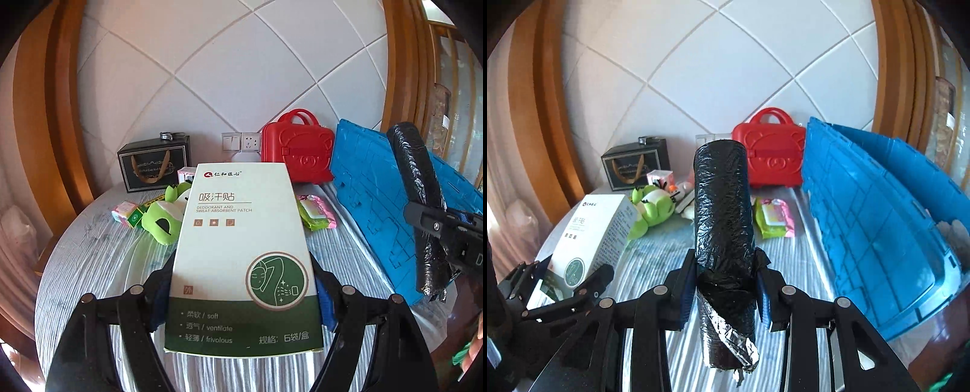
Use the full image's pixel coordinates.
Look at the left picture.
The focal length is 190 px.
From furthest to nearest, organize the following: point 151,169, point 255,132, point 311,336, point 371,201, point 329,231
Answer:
point 255,132 → point 151,169 → point 329,231 → point 371,201 → point 311,336

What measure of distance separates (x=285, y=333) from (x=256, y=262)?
41mm

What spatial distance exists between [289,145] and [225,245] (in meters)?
0.564

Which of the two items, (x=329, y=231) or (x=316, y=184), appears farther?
(x=316, y=184)

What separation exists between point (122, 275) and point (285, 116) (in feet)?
2.302

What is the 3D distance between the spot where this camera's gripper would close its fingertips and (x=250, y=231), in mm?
26

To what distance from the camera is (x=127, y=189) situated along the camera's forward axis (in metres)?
0.625

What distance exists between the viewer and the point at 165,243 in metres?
0.387

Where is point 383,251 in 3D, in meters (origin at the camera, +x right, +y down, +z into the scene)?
(0.355, 0.117, 0.350)

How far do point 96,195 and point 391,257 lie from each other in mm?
1068

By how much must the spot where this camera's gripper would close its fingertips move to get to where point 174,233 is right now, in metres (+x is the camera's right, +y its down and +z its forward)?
(-0.148, 0.031, 0.262)

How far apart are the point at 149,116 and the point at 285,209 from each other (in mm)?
693

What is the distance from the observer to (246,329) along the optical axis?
0.071 meters

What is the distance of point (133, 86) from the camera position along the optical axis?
1.661 ft

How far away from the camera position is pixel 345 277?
0.365 m

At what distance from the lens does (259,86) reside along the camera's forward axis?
60.8 cm

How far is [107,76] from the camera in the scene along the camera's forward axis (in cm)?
44.6

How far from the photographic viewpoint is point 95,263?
35.7cm

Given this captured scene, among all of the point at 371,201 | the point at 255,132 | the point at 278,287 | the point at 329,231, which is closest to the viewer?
the point at 278,287

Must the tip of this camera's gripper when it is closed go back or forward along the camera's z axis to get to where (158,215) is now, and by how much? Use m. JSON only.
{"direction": "forward", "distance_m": 0.264}

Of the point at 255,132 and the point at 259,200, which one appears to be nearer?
the point at 259,200

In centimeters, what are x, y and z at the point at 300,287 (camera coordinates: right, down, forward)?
(3.1, 4.3, 8.6)

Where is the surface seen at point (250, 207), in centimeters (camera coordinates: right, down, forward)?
(0.7, 0.2, 12.7)

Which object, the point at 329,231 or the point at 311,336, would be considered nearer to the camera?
the point at 311,336

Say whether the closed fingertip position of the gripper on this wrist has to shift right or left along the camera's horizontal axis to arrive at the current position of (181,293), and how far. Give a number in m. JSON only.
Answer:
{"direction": "left", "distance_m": 0.030}

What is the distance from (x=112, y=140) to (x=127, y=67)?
309mm

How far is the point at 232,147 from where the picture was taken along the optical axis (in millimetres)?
725
